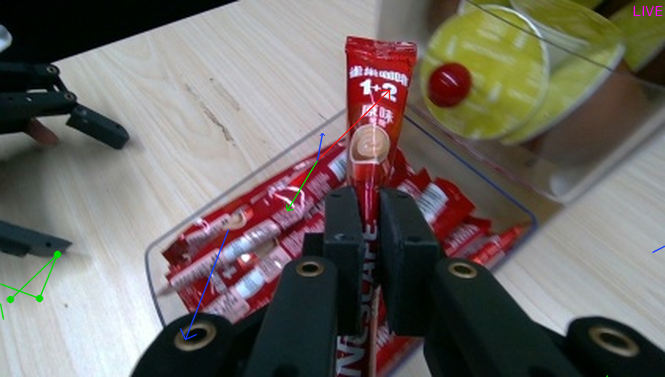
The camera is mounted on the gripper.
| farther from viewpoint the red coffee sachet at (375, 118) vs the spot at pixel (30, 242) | The spot at pixel (30, 242). |
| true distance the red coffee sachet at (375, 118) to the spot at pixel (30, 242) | 23cm. |
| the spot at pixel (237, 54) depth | 37cm. |
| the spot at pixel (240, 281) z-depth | 17cm. |
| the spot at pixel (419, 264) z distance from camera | 7cm. |
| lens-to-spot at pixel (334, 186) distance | 19cm. |
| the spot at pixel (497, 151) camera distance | 17cm. |
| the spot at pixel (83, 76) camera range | 34cm. |
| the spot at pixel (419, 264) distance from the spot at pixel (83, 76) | 40cm. |
